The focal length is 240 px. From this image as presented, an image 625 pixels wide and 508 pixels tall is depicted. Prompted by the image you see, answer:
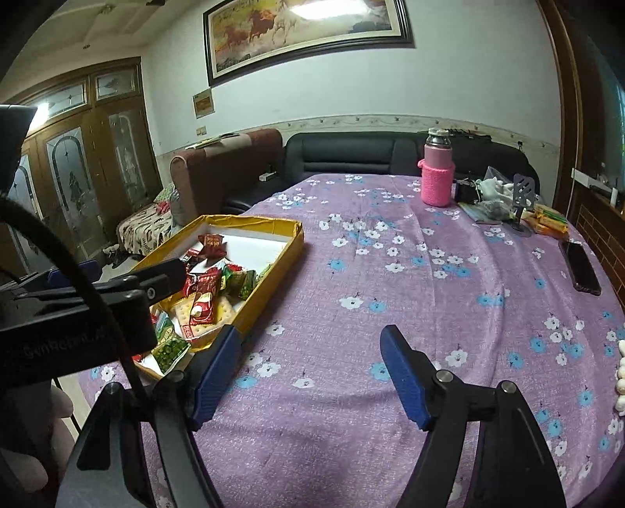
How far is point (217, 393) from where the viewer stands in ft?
0.241

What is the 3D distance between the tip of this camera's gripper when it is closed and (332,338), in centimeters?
12.1

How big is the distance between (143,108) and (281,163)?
92.91 inches

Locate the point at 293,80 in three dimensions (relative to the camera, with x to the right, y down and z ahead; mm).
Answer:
(-127, -1446, 1487)

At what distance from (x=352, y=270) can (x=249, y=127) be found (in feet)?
6.813

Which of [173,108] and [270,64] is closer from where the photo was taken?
[270,64]

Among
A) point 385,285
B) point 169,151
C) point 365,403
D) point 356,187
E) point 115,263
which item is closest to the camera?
point 365,403

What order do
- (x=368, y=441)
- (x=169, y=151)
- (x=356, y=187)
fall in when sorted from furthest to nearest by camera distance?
1. (x=169, y=151)
2. (x=356, y=187)
3. (x=368, y=441)

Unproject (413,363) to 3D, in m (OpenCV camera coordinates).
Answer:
(0.039, 0.037, 0.079)

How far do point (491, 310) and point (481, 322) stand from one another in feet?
0.091

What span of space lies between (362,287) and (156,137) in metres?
3.410

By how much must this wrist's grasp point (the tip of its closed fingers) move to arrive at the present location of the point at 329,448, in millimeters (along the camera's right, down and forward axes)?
(13, 104, 14)

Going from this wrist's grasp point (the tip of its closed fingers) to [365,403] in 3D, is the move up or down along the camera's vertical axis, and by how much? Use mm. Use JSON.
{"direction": "down", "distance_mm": 80}

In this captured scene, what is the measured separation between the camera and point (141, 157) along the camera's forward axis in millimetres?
2328

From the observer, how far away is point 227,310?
25.9 cm

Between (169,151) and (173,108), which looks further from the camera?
(169,151)

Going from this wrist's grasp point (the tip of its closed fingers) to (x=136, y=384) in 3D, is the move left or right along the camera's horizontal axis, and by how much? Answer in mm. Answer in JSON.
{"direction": "left", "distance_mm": 58}

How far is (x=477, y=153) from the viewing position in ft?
3.612

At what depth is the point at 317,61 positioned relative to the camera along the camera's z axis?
132.6cm

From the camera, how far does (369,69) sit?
4.062 feet

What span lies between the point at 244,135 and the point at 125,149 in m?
2.001

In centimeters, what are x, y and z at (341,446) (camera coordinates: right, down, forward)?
(2.4, 13.9, 14.4)

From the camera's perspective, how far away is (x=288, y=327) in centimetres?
25.9

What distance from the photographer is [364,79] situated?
129.8 centimetres

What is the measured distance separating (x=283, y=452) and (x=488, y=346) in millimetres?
223

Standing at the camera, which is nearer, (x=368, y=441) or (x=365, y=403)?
(x=368, y=441)

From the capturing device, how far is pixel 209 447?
14.2 cm
